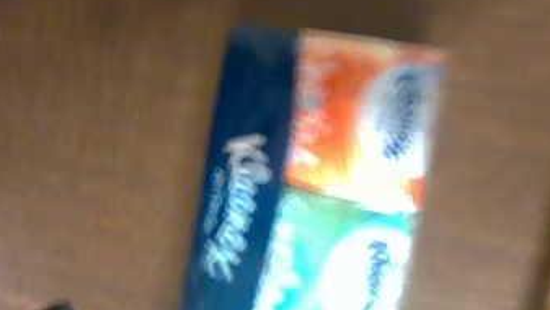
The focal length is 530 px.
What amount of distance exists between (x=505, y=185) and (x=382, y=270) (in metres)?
0.079

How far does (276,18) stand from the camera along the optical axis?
228 millimetres

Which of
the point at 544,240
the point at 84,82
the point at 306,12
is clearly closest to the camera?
the point at 544,240

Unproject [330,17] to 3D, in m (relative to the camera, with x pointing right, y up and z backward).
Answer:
(0.024, 0.059, -0.223)

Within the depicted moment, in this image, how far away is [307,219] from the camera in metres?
0.163

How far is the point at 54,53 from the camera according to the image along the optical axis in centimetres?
24.9

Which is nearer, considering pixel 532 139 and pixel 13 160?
pixel 532 139

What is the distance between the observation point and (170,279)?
9.17 inches

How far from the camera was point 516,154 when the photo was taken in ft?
0.667

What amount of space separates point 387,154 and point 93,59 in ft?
0.483

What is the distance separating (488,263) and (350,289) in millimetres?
77

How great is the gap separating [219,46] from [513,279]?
0.156 metres

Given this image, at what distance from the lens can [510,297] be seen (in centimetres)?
20.2

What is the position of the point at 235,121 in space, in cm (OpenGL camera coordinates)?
(-1.2, 1.1, -17.1)

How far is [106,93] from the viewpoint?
0.797ft

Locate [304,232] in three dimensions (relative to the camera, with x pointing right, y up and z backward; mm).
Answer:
(9, -24, -163)

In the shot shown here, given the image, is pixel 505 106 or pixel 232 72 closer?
pixel 232 72

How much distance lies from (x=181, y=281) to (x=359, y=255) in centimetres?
9.9

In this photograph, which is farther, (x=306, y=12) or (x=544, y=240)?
(x=306, y=12)

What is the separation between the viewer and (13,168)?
0.822 ft

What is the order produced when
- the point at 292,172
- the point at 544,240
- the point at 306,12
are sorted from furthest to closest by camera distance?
the point at 306,12, the point at 544,240, the point at 292,172

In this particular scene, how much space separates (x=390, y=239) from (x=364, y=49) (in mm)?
59

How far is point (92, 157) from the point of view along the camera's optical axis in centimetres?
24.3
